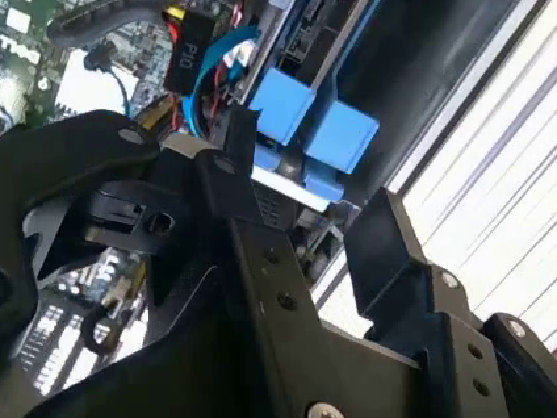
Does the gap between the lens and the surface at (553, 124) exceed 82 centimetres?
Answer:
No
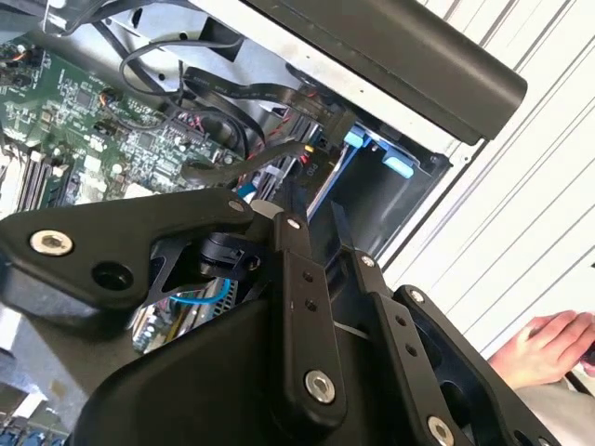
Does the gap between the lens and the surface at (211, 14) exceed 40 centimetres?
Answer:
No
